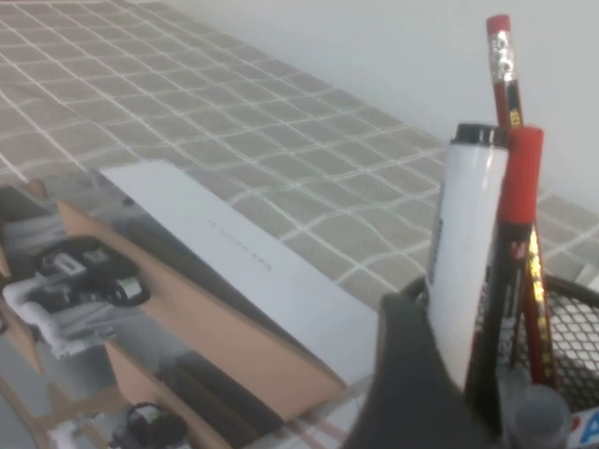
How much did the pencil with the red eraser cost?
I can't tell the pencil's price from a photo.
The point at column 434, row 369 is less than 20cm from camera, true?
yes
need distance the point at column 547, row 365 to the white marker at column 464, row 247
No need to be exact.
about 5cm
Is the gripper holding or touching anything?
Not clear from this view
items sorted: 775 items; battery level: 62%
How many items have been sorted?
775 items
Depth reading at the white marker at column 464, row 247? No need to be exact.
about 17cm
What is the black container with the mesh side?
A mesh pen holder
